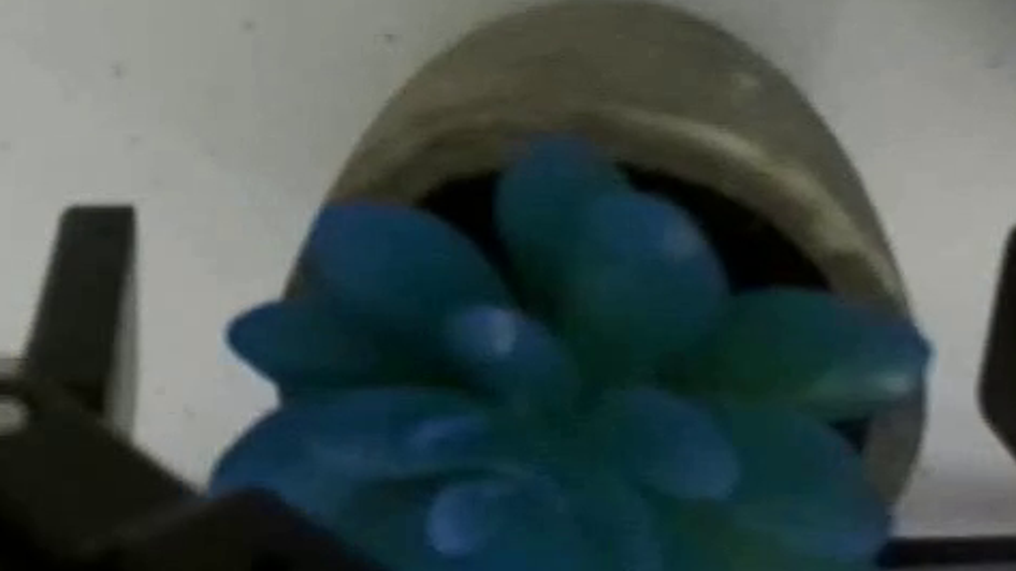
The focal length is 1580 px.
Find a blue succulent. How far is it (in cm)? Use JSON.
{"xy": [557, 421], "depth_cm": 13.9}
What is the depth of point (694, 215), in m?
0.147
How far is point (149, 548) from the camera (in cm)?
9.2
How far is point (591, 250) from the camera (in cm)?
13.6
